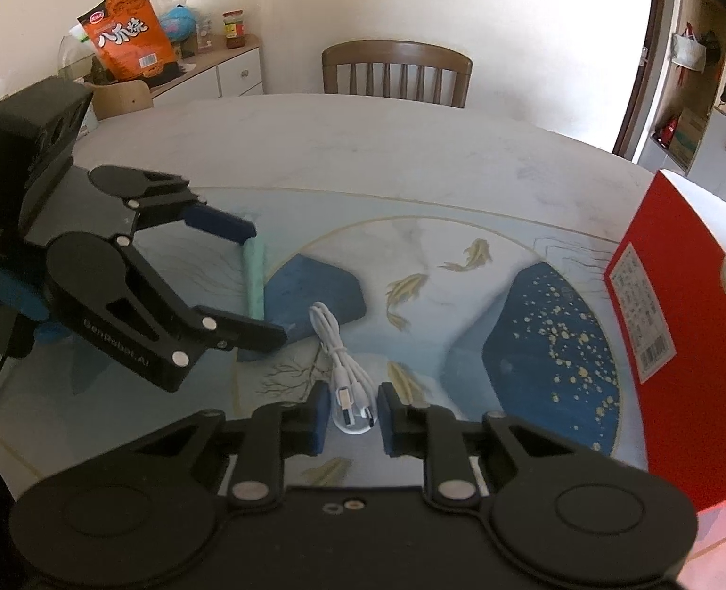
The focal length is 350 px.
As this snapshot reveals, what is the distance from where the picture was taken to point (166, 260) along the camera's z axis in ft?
0.799

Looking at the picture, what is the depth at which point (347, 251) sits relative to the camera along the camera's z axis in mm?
251

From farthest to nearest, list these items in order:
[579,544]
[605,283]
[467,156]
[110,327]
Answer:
[467,156]
[605,283]
[110,327]
[579,544]

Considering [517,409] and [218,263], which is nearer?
[517,409]

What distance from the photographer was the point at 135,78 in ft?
1.737

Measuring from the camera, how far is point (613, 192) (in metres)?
0.354

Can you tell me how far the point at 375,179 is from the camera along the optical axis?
320mm

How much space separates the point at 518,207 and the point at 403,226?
123mm

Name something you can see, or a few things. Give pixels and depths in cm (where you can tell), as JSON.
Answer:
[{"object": "wooden chair", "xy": [396, 53], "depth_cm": 86.3}, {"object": "coiled white USB cable", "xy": [337, 351]}, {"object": "red box", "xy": [683, 325]}]

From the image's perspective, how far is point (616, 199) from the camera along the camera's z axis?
34.3 cm

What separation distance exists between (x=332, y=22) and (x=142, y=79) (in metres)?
0.629

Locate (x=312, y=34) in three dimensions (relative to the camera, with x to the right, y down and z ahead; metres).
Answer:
(-0.156, -0.837, 0.895)

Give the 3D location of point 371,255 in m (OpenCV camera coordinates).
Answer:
(0.006, -0.028, 0.248)

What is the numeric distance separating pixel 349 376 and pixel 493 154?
34.2cm

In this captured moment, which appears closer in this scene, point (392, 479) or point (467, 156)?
point (392, 479)

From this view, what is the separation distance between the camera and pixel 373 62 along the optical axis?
0.885 metres

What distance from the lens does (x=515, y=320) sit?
0.214 meters

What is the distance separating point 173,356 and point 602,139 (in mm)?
1387
